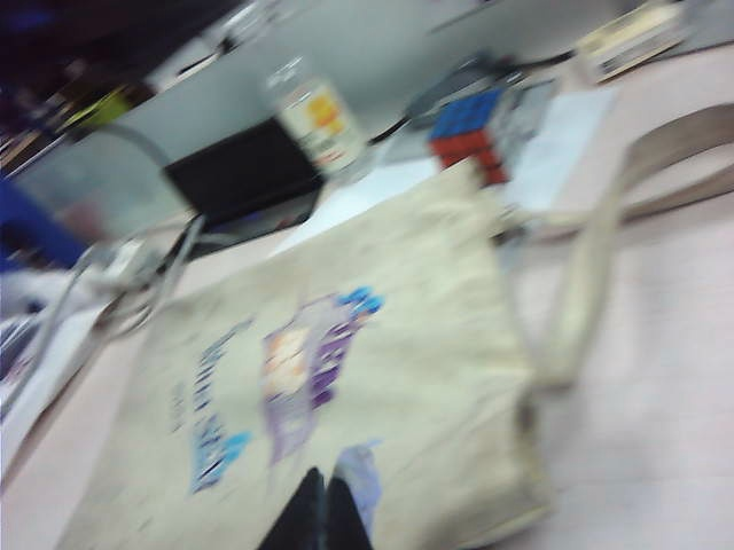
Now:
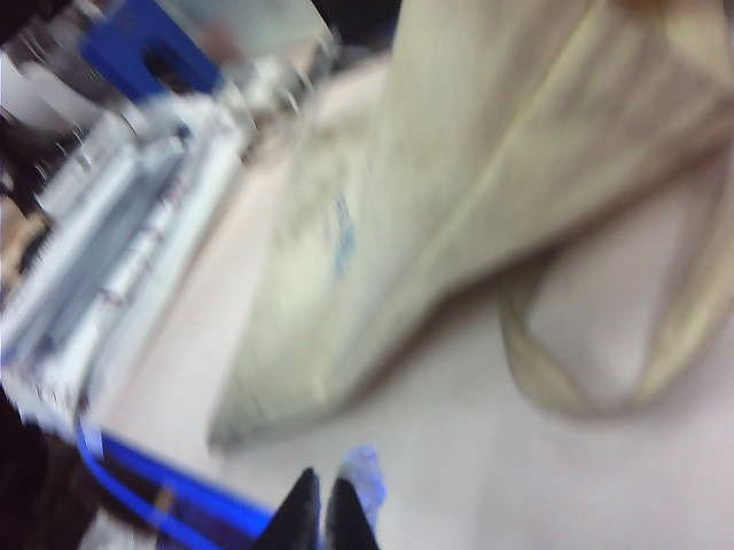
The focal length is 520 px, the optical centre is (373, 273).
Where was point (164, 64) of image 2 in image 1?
[21, 243]
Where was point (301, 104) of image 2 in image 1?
[158, 284]
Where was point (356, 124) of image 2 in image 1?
[211, 303]
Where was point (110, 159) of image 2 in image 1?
out of view
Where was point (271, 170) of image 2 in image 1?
[126, 347]
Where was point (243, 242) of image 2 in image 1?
[89, 427]
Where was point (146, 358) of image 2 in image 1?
out of view
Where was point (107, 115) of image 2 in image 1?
out of view
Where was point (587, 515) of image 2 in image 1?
out of view
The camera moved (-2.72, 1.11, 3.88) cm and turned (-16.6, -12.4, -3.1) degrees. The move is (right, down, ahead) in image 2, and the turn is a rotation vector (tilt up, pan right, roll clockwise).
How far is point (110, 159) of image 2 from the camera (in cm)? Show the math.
Same point in image 1: out of view, so can't triangulate
Depth ≈ 75.1 cm
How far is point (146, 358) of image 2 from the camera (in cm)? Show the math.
Same point in image 1: out of view, so can't triangulate
Depth ≈ 55.8 cm
